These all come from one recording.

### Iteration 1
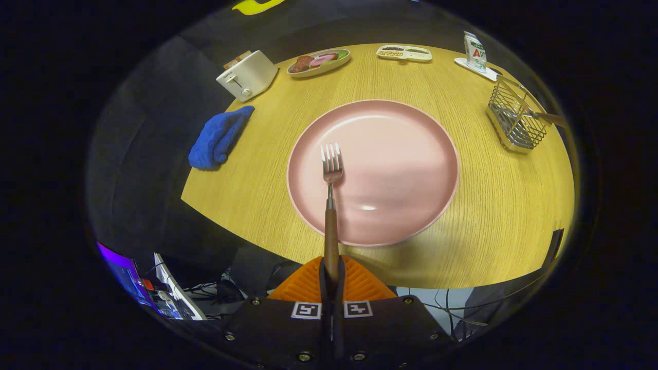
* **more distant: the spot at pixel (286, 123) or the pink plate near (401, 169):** The spot at pixel (286, 123).

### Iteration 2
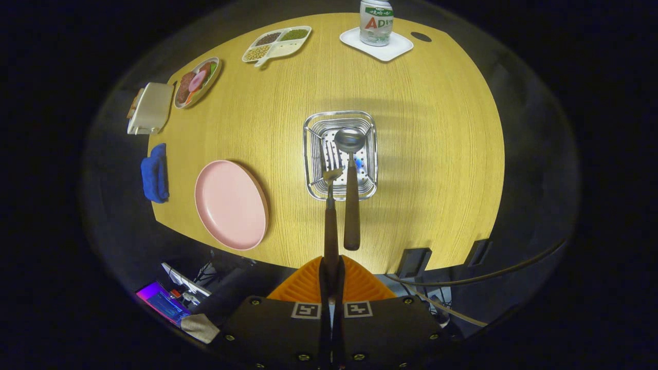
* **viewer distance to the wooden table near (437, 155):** 23.9 cm.
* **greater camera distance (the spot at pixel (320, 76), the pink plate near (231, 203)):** The pink plate near (231, 203).
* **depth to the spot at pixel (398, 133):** 24.3 cm.
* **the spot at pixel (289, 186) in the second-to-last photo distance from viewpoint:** 20.4 cm.
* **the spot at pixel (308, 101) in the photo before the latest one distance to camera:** 30.9 cm.
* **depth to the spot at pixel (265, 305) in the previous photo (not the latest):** 6.0 cm.
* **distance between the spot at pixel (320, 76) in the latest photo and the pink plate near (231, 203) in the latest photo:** 34.1 cm.
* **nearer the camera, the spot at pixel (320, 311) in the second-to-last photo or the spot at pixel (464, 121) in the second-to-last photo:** The spot at pixel (320, 311) in the second-to-last photo.
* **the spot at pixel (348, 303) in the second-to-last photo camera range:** 6.7 cm.
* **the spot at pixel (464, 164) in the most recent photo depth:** 23.2 cm.
